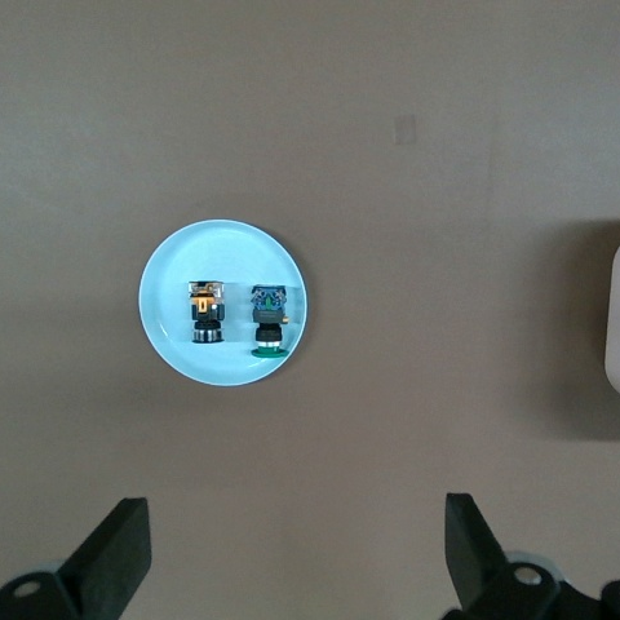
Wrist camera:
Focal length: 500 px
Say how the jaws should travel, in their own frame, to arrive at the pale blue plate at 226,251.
107 mm to the left, 99 mm up and 400 mm forward
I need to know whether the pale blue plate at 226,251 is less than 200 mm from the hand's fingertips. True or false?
false
